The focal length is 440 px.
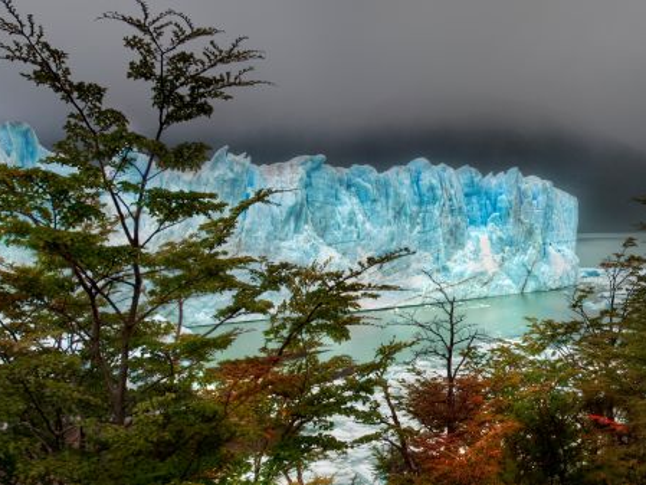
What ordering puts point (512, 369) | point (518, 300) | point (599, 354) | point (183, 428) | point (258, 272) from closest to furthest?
point (183, 428)
point (258, 272)
point (599, 354)
point (512, 369)
point (518, 300)

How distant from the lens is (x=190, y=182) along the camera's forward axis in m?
46.0

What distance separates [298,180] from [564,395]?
137 ft

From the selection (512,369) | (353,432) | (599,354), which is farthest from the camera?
(353,432)

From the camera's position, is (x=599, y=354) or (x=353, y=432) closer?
(x=599, y=354)

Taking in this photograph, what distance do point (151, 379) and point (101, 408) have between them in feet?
4.91

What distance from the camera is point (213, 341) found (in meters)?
4.09

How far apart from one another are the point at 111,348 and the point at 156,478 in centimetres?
445

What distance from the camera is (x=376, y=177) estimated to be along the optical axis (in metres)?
51.1

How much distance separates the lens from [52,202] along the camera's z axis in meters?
3.42

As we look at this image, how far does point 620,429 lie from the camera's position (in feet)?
23.4

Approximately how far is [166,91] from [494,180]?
2209 inches

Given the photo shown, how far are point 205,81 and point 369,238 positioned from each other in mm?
46806

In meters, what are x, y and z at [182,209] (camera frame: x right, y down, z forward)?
(-1.29, -0.30, 3.98)

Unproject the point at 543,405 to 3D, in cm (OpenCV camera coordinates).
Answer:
(260, 193, 542)

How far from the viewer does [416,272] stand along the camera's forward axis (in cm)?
5133

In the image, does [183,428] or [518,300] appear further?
[518,300]

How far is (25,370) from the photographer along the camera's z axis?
12.4 ft

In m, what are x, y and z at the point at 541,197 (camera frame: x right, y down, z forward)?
(25.89, -5.31, 54.22)

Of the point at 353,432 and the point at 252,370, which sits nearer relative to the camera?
the point at 252,370

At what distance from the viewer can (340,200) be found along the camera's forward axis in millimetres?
48783

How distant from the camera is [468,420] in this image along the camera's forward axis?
6793mm

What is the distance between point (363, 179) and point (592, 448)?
4621 cm
